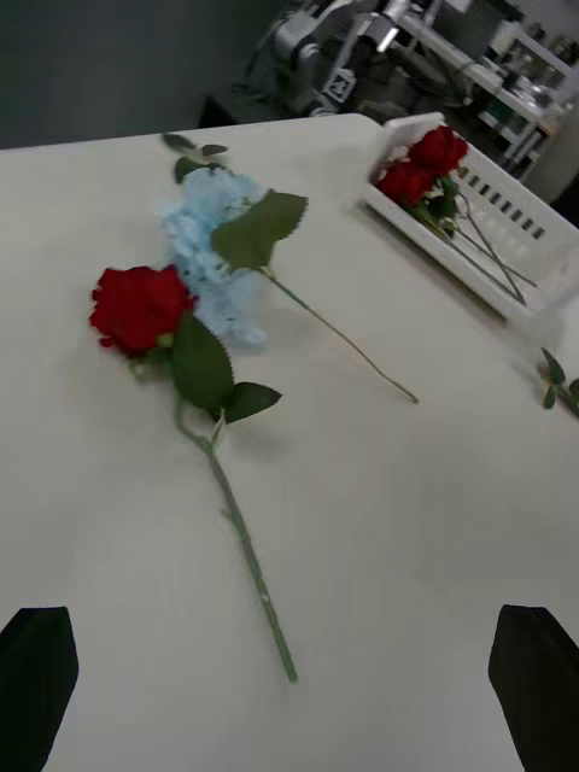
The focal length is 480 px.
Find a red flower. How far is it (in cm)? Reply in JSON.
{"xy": [139, 306], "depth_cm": 33.3}
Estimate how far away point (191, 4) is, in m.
3.441
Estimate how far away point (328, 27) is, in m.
1.855
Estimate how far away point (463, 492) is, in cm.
46.1
